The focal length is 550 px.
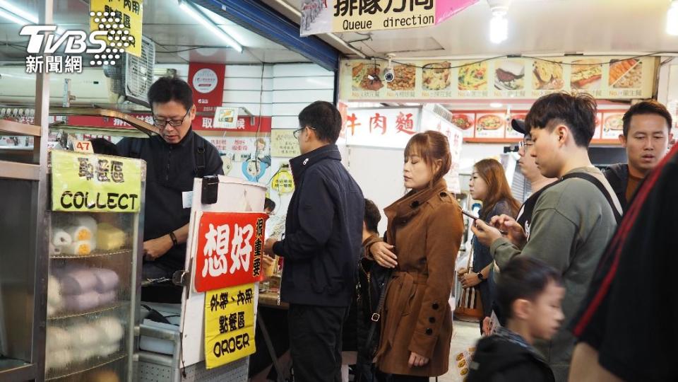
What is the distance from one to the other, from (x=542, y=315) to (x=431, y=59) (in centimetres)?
549

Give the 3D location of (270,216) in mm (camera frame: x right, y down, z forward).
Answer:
(-679, 247, 5406)

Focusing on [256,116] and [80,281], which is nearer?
[80,281]

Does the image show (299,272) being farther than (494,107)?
No

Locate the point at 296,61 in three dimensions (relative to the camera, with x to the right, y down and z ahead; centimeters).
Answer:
(-59, -181, 769)

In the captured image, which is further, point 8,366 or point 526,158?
point 526,158

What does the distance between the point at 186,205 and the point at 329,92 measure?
4542 millimetres

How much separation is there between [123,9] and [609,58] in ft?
18.0

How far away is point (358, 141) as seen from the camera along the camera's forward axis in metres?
7.20

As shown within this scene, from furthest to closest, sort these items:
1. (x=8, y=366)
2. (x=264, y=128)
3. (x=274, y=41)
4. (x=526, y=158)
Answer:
(x=264, y=128)
(x=274, y=41)
(x=526, y=158)
(x=8, y=366)

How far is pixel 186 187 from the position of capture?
3.08 m

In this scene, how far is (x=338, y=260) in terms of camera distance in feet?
10.2

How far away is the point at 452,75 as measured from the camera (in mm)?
6867

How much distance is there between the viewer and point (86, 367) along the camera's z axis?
2.50m

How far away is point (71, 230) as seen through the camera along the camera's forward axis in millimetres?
2365

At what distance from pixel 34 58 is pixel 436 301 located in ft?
6.87

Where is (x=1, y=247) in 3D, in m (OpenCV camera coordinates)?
(-1.37, 0.23, 2.23)

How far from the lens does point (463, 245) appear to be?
920 centimetres

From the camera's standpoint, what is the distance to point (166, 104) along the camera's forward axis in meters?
3.04

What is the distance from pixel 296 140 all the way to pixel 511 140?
5369mm

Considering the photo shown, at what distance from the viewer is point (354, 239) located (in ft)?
10.5

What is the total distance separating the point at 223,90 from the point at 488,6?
434 centimetres

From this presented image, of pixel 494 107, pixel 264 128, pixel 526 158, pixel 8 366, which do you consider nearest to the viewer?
pixel 8 366
